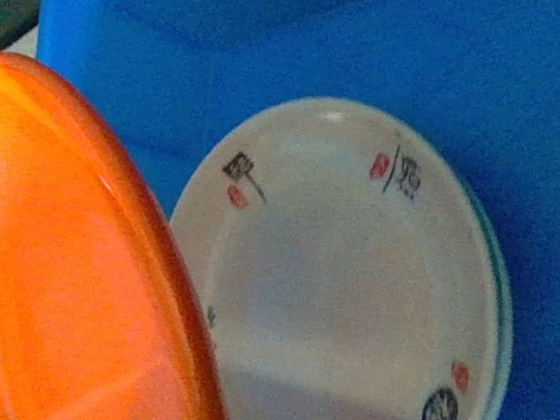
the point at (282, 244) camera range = 0.22 meters
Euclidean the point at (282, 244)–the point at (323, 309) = 0.03 meters
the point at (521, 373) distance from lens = 0.18 meters
